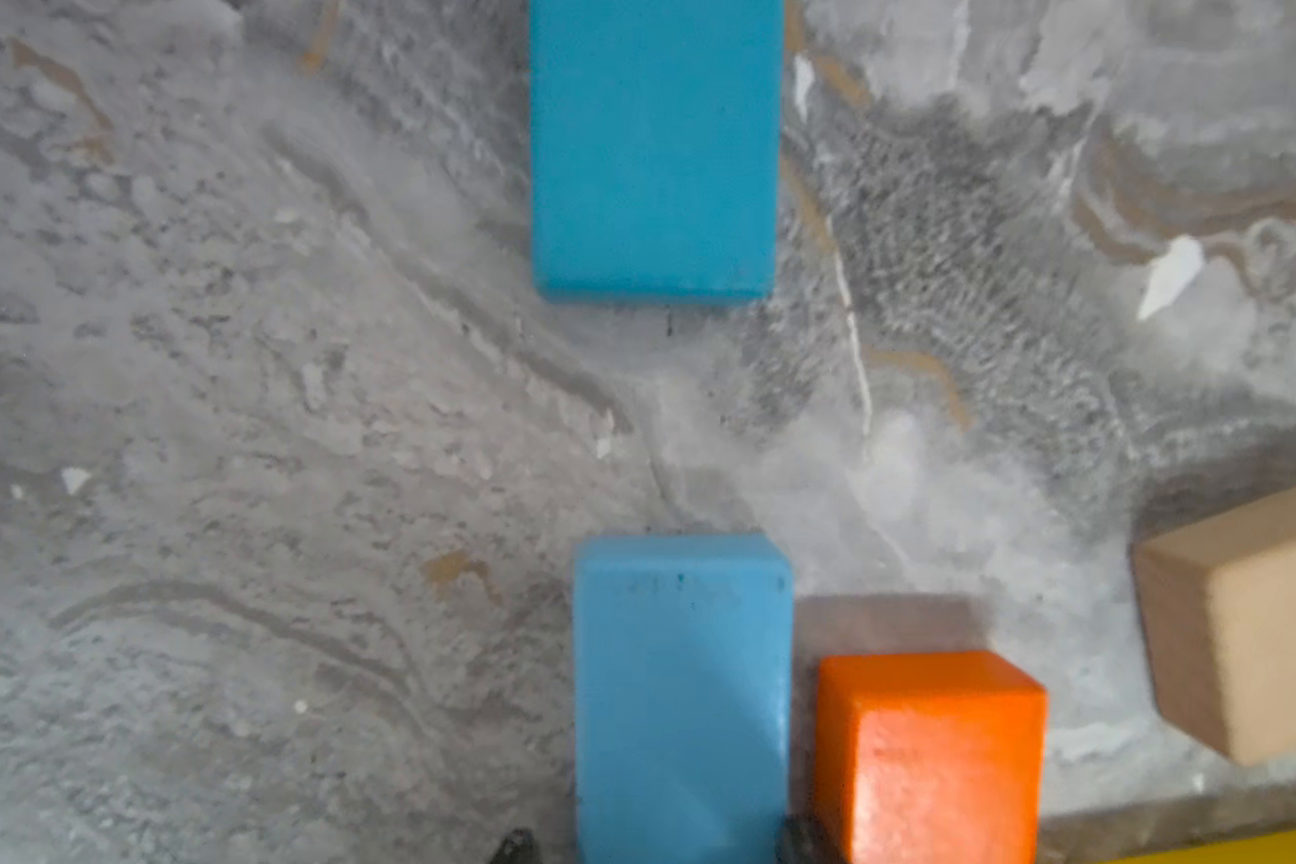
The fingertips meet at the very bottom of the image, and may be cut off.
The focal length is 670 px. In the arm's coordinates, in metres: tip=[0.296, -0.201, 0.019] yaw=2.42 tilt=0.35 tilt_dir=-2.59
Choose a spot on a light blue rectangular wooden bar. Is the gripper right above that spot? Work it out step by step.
Light blue rectangular wooden bar: at (679, 737)
Where the gripper would land: (661, 848)
Error right in the image ≈ 0.001 m
Error up in the image ≈ 0.021 m
Image right, in the arm's axes = (cos(yaw), sin(yaw)) = (cos(2.42), sin(2.42)) = (-0.751, 0.661)
Image up, in the arm's axes = (-sin(yaw), cos(yaw)) = (-0.661, -0.751)
Move = error right * image right + error up * image up = 0.001 * (-0.751, 0.661) + 0.021 * (-0.661, -0.751) = (-0.015, -0.015) m
Goal = tip + move = (0.296, -0.201) + (-0.015, -0.015) = (0.281, -0.216) m
Distance to move = sqrt((-0.015)^2 + (-0.015)^2) = 0.021 m
Lined up (within 0.02 m)? 0.021 >= 0.02, so no
